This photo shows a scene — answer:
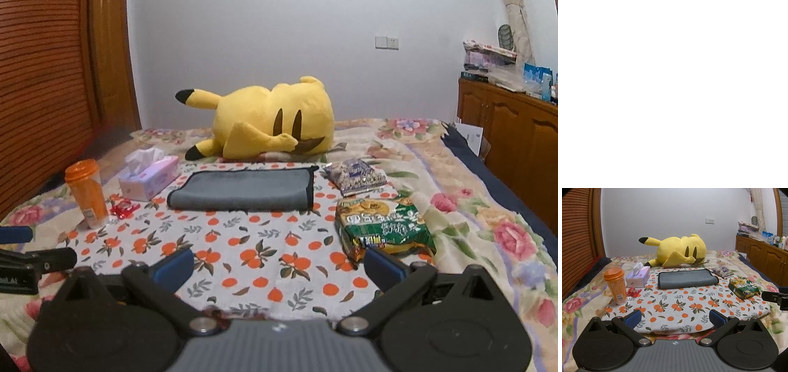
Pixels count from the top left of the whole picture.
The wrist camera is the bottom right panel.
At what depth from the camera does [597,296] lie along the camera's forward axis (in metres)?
0.426

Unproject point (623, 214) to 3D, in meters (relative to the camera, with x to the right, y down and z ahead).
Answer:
(-0.894, -1.220, 1.334)

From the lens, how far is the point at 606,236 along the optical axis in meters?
1.474

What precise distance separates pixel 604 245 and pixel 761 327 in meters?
2.216

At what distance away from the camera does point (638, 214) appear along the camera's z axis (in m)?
1.382

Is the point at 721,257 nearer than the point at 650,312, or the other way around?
the point at 650,312

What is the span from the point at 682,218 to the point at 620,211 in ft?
3.585

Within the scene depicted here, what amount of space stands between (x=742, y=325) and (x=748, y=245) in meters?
1.882

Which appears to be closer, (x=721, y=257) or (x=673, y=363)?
(x=673, y=363)

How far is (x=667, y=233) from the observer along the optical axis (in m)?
1.617

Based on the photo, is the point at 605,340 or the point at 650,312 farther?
the point at 650,312

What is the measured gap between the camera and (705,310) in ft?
1.148

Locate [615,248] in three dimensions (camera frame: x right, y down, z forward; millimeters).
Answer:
(-1113, -693, 1624)

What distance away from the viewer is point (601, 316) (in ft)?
1.113

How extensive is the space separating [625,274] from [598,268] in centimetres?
27.7

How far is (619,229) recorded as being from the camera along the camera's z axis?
1457 mm

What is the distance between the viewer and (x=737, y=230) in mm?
1611
